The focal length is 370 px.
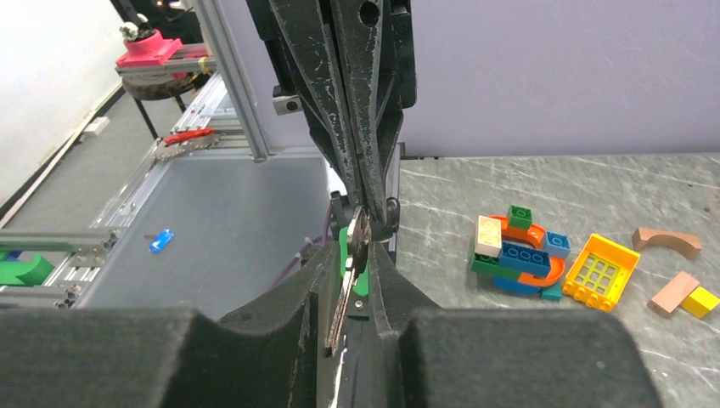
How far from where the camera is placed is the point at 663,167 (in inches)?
26.10

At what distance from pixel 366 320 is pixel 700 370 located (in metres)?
0.402

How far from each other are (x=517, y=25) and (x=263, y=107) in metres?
0.479

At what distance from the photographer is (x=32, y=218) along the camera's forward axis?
1920 mm

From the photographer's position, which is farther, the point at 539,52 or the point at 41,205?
the point at 41,205

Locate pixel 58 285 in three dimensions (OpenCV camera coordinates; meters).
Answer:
(-0.511, 0.137, 0.604)

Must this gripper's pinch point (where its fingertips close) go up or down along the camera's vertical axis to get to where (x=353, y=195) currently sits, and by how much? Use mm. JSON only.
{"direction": "up", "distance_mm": 21}

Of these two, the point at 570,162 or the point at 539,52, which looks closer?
the point at 539,52

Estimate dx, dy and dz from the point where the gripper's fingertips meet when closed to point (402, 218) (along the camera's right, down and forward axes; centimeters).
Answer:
(6.8, 1.0, 49.0)

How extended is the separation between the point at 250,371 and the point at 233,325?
0.024m

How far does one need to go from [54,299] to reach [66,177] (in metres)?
2.062

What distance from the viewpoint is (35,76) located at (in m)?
2.199

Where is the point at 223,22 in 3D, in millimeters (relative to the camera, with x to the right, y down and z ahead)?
(-236, -297, 604)

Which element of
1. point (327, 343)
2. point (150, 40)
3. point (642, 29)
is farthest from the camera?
point (150, 40)

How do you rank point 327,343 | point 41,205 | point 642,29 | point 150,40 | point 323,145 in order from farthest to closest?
point 41,205 → point 150,40 → point 642,29 → point 323,145 → point 327,343

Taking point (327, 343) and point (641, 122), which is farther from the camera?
point (641, 122)

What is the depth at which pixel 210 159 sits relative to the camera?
31.80 inches

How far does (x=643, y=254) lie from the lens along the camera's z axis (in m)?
0.543

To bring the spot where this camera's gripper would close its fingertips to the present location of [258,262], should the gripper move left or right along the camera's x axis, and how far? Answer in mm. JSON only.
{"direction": "left", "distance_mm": 170}

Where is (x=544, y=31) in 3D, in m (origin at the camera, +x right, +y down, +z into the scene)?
(0.288, -0.276, 0.591)

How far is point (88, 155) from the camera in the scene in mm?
2277

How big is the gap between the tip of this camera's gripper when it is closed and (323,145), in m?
0.062

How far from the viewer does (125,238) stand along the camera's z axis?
667mm

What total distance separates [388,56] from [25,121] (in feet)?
9.302

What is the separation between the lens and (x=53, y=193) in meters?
2.044

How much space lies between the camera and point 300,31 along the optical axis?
0.469 ft

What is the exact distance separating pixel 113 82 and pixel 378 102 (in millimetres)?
3396
